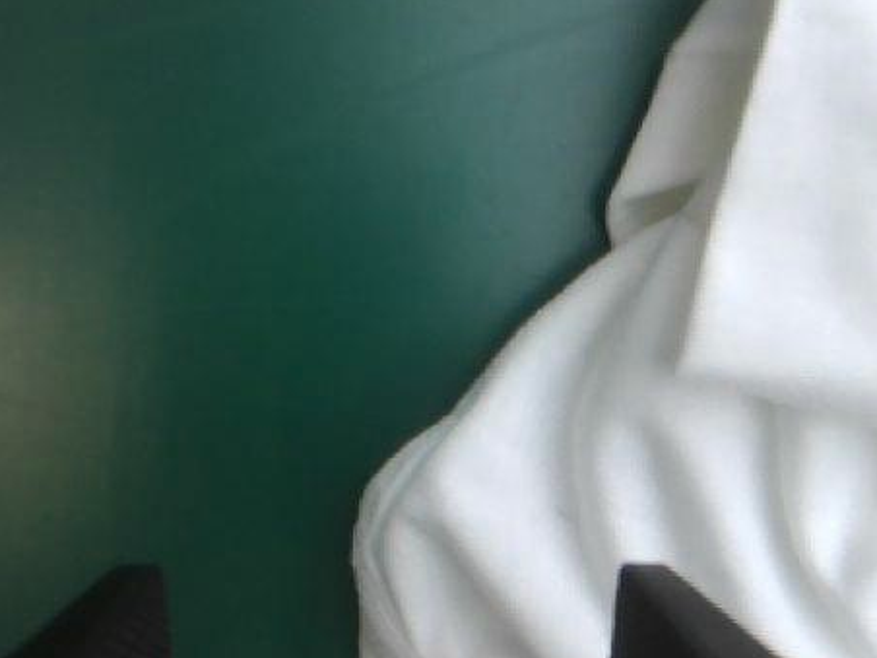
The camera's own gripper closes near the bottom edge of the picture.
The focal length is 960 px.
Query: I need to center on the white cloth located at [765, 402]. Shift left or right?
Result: right
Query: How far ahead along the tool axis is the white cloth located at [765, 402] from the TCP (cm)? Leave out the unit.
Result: 5.9
